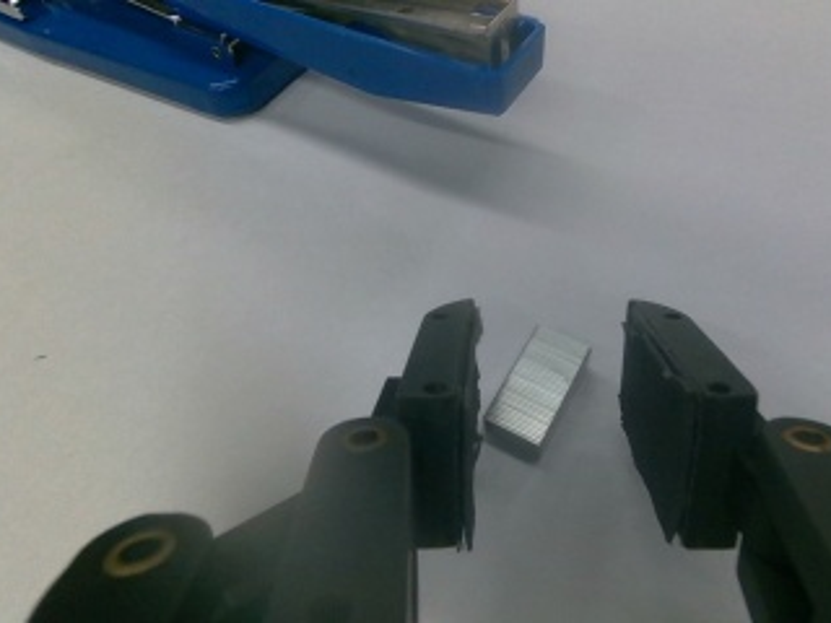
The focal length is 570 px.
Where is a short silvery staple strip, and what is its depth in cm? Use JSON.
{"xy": [536, 385], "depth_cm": 11.6}
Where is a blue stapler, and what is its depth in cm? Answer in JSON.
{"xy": [209, 53], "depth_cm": 16.5}
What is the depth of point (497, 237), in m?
0.14
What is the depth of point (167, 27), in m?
0.17
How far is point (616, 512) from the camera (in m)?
0.11
